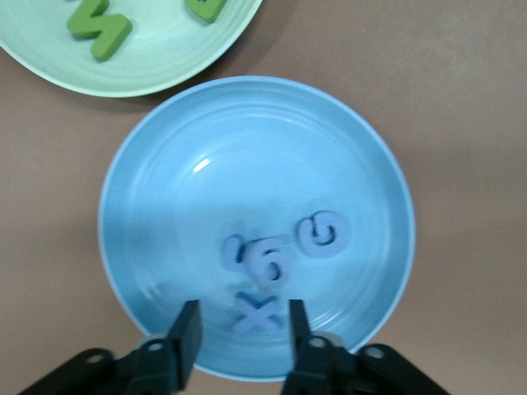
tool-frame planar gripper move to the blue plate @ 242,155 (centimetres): 0 left; 8 up
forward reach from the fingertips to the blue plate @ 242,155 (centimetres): 7
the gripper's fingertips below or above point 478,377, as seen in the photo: above
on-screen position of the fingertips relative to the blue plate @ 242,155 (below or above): below
